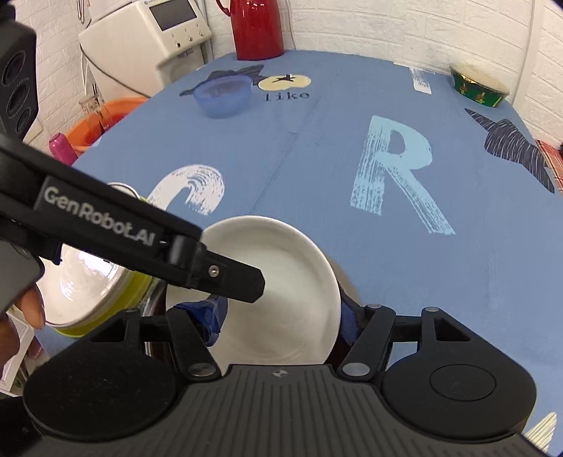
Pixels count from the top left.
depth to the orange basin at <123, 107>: 75.7 cm
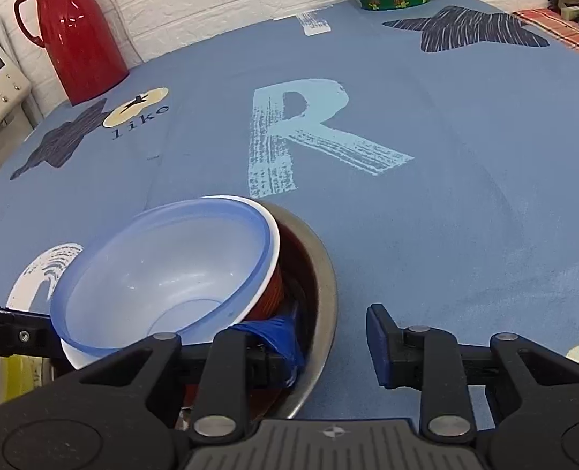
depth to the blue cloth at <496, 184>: 22.3 cm
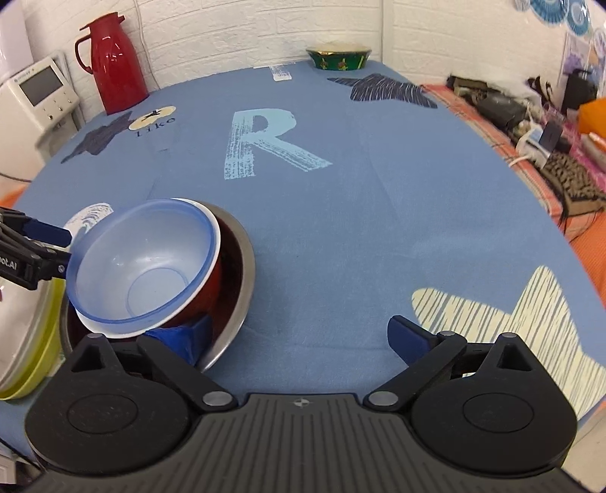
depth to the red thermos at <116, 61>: 49.8 cm
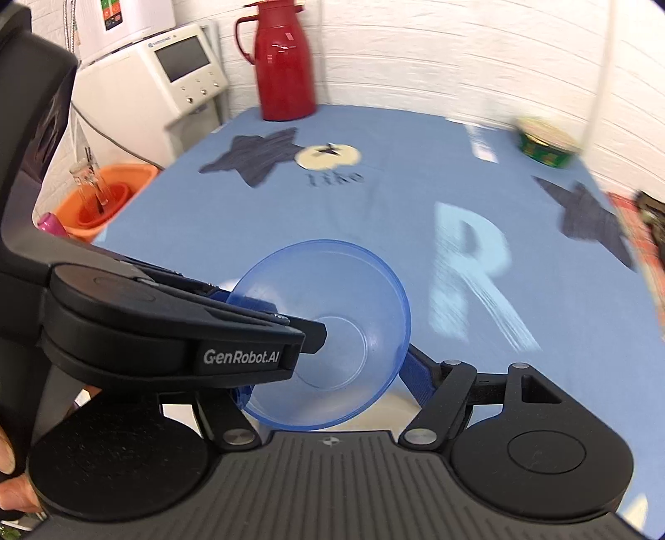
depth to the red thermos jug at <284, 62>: 56.2 cm
